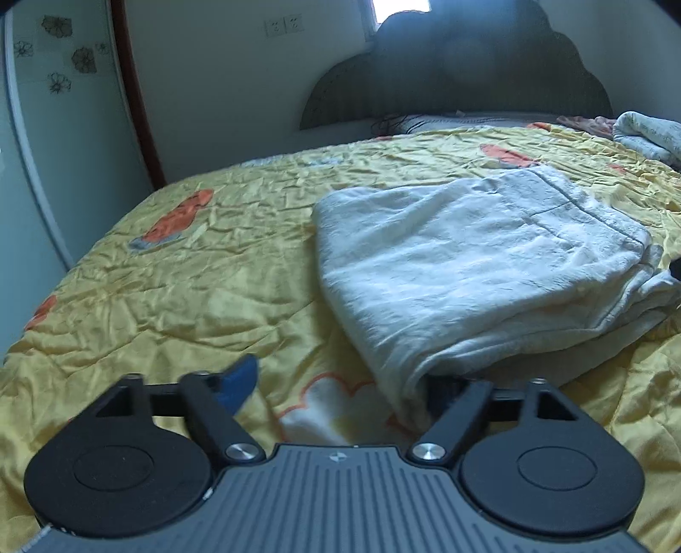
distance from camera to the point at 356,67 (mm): 1166
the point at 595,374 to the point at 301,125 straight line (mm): 1436
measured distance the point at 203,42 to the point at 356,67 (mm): 709
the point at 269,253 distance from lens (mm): 293
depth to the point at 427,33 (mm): 1081
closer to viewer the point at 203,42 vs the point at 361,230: point at 361,230
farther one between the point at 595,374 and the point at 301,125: point at 301,125
